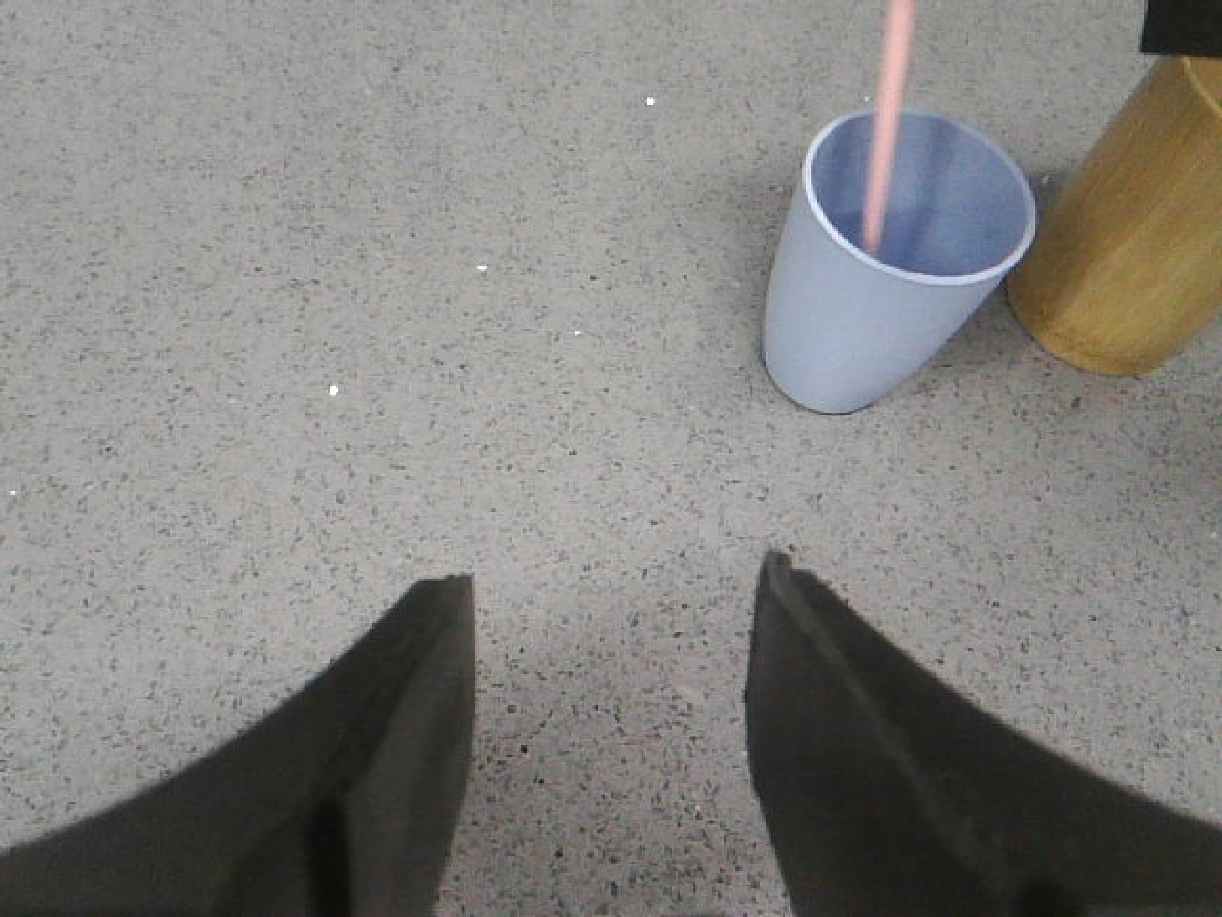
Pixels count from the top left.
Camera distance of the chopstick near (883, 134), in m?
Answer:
0.313 m.
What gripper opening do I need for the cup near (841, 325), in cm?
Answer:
7.2 cm.
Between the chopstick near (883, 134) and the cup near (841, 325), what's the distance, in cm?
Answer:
6.4 cm.
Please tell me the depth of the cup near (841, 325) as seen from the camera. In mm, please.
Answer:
323 mm.
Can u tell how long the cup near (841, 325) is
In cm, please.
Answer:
11.5 cm.
